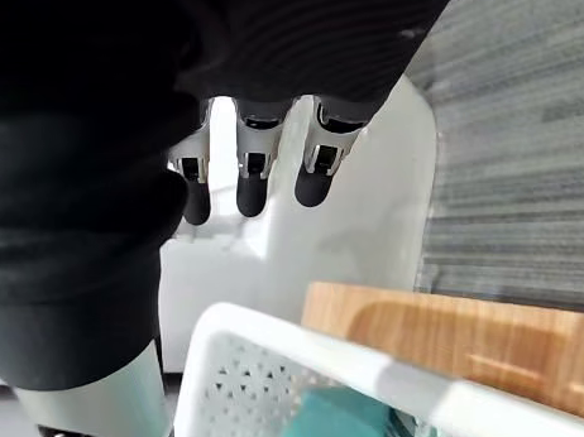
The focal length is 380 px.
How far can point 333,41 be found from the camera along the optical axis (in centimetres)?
7.0

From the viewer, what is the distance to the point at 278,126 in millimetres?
155

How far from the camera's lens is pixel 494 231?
26.16 inches

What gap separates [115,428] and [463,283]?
2.310ft

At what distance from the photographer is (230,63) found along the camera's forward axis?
0.067 m

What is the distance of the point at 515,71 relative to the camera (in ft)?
2.281

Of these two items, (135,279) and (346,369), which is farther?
(346,369)

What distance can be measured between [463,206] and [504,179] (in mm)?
73

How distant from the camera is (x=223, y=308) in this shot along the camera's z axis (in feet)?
0.724

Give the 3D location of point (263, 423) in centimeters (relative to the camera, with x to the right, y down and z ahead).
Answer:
(-1.7, 12.2, 21.7)

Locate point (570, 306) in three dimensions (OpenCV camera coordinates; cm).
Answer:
(37.2, 12.1, 56.1)

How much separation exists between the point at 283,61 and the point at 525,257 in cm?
65.5

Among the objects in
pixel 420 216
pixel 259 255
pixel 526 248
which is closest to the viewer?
pixel 259 255

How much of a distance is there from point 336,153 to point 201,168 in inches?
2.15

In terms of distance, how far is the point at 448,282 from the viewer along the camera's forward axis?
2.317 ft

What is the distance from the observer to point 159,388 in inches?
2.74

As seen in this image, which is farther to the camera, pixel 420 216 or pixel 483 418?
pixel 420 216

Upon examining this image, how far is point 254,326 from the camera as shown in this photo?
201mm

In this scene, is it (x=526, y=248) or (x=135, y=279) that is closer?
(x=135, y=279)

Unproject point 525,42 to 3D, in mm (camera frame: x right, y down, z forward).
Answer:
(364, -276, 692)

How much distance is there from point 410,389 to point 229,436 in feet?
0.377

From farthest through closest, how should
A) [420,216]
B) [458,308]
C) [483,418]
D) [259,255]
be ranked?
[420,216] → [259,255] → [458,308] → [483,418]

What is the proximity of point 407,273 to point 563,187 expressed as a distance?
0.255 m
